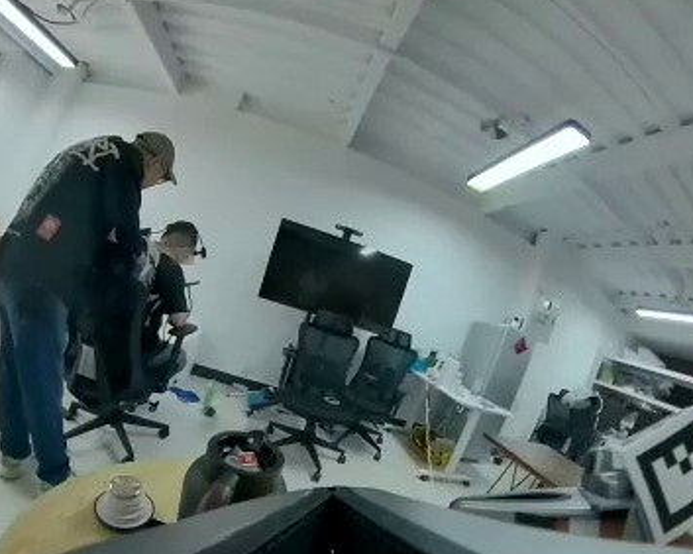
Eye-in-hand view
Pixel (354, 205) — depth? Relative to the camera, pixel (354, 205) sits at a depth of 3112 mm.
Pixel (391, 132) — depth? Relative to the camera, pixel (391, 132) sits at a depth of 2944 mm.
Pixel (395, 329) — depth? Relative to the camera, pixel (395, 329) sits at a depth of 2847 mm.
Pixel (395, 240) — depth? Relative to the camera, pixel (395, 240) sits at a depth of 3170 mm.
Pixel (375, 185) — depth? Relative to the camera, pixel (375, 185) sits at a depth of 3173 mm.
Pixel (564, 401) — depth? Relative to the camera, pixel (564, 401) sits at a depth of 2435 mm.
